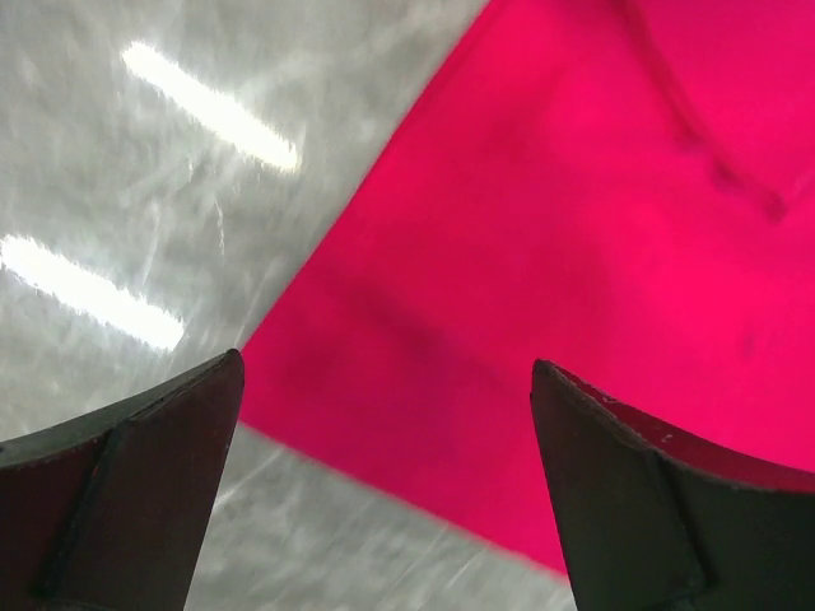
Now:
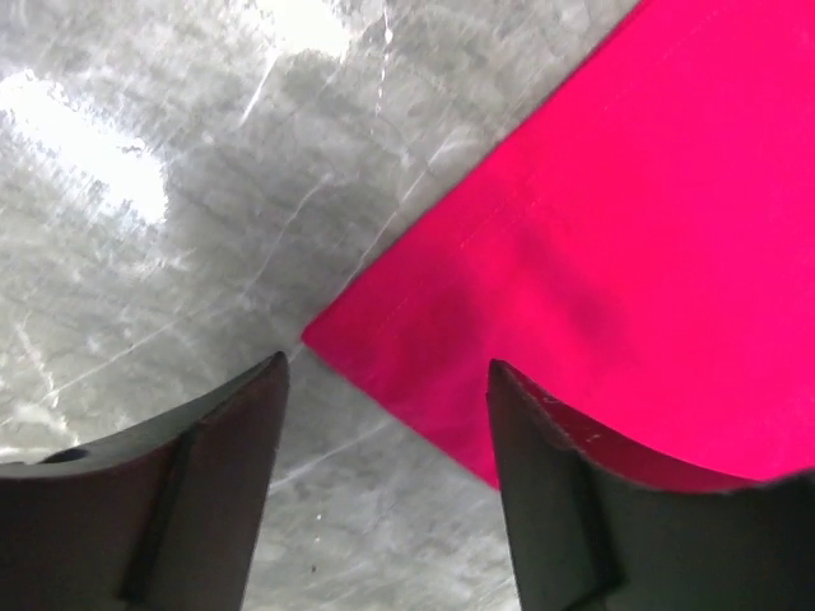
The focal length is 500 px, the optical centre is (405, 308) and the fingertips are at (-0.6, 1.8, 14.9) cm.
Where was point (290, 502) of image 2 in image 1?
[223, 521]
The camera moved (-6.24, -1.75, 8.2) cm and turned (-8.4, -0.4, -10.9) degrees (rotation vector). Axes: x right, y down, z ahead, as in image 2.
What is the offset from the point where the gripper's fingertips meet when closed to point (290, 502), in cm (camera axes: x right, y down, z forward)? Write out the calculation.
Match in image 1: (223, 521)
Lens distortion: small
Corrected for the turn = (223, 521) rotated by (8.4, 0.4, 10.9) degrees = (206, 404)
Disparity in y = 404 - 502 = -98 px
Pixels from centre = 404 - 308 = 96 px
Depth = (focal length * move down - pixels from centre * move ahead) / disparity = (500 * (-1.75) - 96 * 8.2) / (-98) = (-875 - 787.2) / (-98) = -1662.2 / (-98) = 17.0 cm
Right of the camera = (x - centre x) * depth / focal length = (290 - 405) * 17.0 / 500 = -3.9 cm
Down from the camera = (y - centre y) * depth / focal length = (502 - 308) * 17.0 / 500 = 6.6 cm
From the fingertips = (right, down, depth) - fingertips = (-3.9, 6.6, 17.0) - (-0.6, 1.8, 14.9) = (-3.3, 4.8, 2.1) cm
If I closed now, would that point be between the fingertips? no
